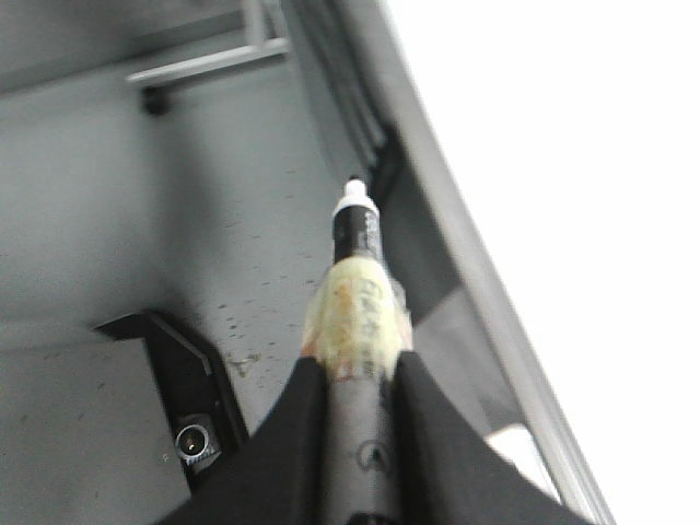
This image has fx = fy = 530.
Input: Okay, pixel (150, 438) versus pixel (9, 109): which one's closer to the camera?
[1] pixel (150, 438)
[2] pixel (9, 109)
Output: [1]
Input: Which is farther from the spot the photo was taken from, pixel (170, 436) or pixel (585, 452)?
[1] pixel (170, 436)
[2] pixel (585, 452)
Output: [1]
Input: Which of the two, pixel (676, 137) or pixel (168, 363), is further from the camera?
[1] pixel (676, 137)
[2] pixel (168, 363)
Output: [2]
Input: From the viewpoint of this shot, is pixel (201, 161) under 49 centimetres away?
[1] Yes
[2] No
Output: [2]
